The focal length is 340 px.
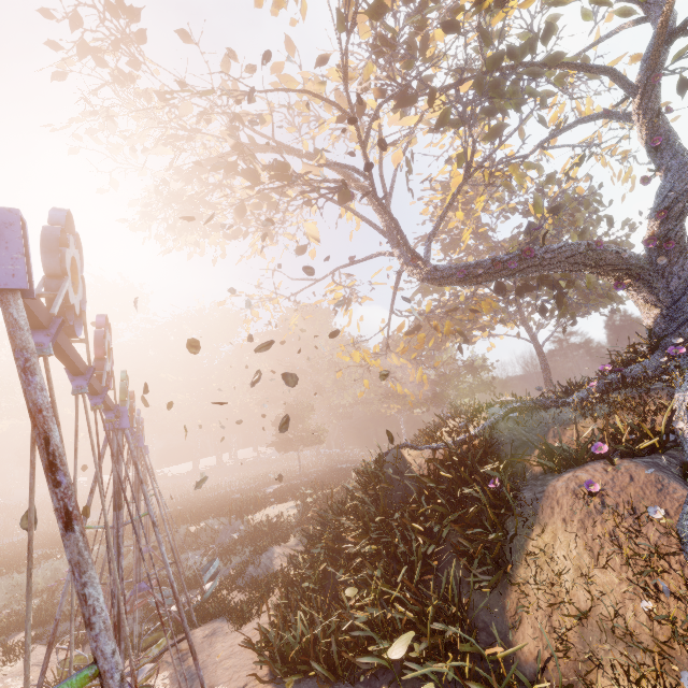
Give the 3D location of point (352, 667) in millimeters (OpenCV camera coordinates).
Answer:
(178, 7149, 7613)

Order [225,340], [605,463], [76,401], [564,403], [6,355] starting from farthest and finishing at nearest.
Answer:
[225,340] > [6,355] > [564,403] > [605,463] > [76,401]

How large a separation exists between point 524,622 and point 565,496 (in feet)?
8.15

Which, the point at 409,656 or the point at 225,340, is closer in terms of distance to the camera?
the point at 409,656

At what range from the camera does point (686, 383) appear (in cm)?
916

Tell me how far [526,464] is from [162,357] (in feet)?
230

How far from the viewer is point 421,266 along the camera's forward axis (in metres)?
14.5

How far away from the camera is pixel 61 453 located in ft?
4.86

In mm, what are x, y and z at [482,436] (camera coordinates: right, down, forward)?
(4238, 2853, 10555)

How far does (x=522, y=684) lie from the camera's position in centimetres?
561

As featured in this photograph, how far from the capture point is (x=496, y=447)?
10.5 m

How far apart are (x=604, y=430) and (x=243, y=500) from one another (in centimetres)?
2438

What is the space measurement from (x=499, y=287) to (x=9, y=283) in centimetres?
2022

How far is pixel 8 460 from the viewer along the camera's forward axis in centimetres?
6912

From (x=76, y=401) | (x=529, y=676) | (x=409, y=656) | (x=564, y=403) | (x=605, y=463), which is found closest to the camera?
(x=76, y=401)

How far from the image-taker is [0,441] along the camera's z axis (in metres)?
70.4

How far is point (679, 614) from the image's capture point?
4.80 m

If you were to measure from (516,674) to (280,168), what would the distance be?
48.9 ft

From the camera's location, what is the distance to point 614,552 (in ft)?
19.1

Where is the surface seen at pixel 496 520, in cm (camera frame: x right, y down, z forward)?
(326, 379, 737)

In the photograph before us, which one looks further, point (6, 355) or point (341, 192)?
point (6, 355)

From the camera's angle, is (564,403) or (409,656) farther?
(564,403)

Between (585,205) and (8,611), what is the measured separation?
44993 mm
